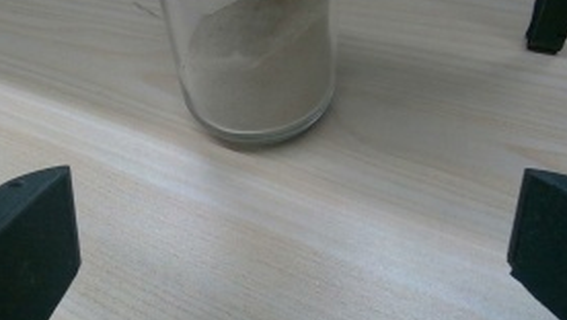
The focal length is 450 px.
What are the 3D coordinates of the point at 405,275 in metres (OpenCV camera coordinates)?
(0.037, 0.035, 0.140)

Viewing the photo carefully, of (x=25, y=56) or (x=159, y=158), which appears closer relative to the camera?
(x=159, y=158)

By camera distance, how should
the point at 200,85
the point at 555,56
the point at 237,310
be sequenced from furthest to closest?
1. the point at 555,56
2. the point at 200,85
3. the point at 237,310

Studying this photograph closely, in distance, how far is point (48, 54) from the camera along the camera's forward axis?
22.8 cm

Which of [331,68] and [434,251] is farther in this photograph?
[331,68]

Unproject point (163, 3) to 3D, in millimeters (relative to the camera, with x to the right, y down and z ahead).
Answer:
(-42, -55, 152)

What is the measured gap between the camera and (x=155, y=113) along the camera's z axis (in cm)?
19.3

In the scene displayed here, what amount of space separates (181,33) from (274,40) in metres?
0.033

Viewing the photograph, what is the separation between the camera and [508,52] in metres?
0.215

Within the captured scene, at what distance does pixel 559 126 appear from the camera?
0.182 m

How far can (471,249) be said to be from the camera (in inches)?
5.75

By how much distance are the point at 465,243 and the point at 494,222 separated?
1.4 centimetres

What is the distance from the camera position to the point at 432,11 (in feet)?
0.794

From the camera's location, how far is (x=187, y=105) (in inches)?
7.31

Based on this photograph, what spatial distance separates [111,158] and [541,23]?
0.646 feet

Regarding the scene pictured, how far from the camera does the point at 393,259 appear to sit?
5.67 inches

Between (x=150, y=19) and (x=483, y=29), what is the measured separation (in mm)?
178

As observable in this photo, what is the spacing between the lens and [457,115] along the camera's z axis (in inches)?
7.39

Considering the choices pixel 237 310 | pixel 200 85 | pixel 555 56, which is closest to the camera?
pixel 237 310

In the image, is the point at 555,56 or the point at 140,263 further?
the point at 555,56

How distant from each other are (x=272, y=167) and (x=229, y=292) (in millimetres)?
53

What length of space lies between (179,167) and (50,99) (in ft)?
0.269

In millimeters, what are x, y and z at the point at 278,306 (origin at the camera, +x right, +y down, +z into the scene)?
(-2, 44, 134)
